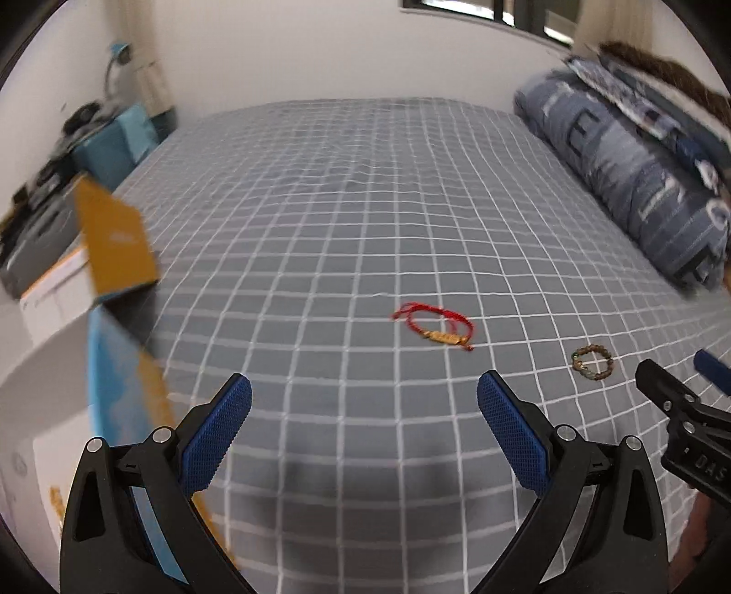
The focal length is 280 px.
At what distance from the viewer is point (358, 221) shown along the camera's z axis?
427mm

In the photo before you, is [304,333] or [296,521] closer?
[296,521]

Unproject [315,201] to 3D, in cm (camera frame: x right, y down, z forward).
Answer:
(-8.6, -17.5, 47.4)

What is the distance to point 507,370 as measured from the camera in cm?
25.0

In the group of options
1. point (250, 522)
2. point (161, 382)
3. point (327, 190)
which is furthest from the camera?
point (327, 190)

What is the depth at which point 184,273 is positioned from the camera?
353 millimetres

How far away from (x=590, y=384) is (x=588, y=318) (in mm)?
102

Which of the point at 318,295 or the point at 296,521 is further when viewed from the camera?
the point at 318,295

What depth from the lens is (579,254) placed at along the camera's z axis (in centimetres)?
37.9

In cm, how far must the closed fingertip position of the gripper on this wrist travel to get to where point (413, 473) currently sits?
13.0

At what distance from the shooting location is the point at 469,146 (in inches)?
25.94

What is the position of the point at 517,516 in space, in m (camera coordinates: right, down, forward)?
(0.131, 0.184, 0.158)

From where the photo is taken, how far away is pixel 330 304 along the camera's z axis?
0.313 m

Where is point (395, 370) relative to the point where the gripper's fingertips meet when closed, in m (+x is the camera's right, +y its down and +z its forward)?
(0.031, 0.031, 0.126)

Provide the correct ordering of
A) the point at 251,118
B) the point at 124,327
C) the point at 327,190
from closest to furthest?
the point at 124,327 < the point at 327,190 < the point at 251,118

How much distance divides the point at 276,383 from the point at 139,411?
0.436ft

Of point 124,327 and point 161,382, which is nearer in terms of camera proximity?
point 161,382

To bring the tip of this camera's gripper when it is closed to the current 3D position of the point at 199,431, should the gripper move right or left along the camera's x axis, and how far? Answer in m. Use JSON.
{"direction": "left", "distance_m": 0.049}

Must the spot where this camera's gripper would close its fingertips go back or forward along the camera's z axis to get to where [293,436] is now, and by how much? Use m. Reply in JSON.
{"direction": "forward", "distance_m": 0.084}

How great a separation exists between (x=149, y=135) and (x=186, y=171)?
483 mm

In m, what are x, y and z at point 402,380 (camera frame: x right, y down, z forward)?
(0.036, 0.074, 0.249)

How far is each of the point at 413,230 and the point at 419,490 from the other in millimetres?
345

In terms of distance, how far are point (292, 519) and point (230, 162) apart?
772 mm

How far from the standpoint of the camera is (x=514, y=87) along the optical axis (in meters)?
0.733

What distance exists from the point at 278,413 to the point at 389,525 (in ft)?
0.446

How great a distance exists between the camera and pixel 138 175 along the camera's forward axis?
640 millimetres

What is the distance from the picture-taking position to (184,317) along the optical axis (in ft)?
0.969
